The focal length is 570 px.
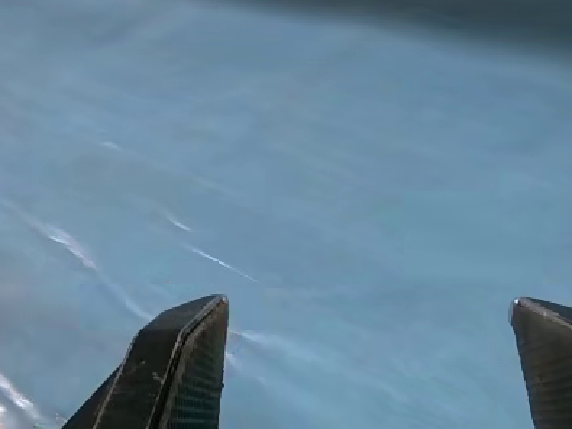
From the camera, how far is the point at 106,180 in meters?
0.313

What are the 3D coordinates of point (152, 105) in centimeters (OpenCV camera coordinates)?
(-8.2, -6.7, 36.5)

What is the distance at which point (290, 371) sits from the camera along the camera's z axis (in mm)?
204

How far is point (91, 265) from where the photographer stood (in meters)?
0.265

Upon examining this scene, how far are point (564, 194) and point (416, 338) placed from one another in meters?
0.100

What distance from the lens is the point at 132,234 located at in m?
0.276

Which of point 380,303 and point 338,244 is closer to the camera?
point 380,303

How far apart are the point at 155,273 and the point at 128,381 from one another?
7.30 inches

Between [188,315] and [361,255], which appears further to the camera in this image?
[361,255]

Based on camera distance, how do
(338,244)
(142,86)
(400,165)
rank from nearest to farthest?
(338,244)
(400,165)
(142,86)

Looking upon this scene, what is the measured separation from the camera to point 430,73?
1.101 feet

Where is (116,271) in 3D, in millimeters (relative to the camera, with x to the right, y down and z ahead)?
(-76, 26, 258)

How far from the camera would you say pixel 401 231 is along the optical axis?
0.809 ft

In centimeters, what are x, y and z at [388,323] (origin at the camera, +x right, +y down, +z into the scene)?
(3.9, 4.2, 21.2)

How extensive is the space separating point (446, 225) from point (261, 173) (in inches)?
3.86

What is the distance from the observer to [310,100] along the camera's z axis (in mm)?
336

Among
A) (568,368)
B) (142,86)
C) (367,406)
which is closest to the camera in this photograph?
(568,368)

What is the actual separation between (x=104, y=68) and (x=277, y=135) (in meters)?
0.166

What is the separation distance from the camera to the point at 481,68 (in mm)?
331

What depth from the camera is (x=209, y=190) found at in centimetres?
29.0

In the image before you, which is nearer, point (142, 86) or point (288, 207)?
point (288, 207)

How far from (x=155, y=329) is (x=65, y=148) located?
290 millimetres

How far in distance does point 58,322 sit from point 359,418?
0.443 feet
